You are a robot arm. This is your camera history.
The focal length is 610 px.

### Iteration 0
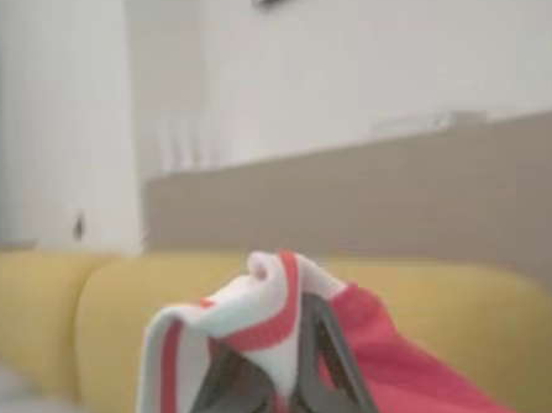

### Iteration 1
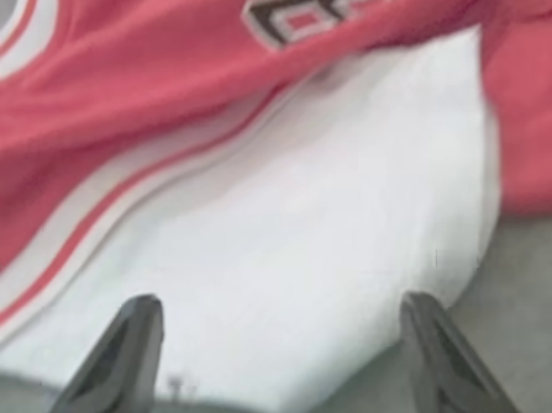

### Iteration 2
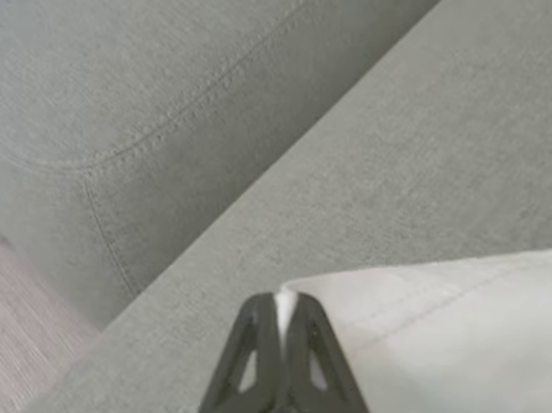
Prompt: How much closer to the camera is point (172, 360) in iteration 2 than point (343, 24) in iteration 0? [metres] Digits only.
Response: 1.25

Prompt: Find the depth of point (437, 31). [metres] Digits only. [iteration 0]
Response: 1.27

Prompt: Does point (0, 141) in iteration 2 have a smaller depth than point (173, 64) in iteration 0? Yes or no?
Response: yes

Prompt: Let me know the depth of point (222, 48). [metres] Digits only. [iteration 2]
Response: 0.39

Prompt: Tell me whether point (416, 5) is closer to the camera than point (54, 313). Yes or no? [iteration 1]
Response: no

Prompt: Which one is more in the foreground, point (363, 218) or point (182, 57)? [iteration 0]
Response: point (363, 218)

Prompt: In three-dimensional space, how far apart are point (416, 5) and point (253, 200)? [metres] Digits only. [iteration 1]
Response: 0.09

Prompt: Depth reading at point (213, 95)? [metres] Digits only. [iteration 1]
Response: 0.18

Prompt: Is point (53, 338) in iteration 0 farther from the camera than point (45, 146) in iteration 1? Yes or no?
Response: yes

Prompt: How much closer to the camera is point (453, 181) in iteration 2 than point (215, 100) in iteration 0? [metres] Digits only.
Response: 1.64

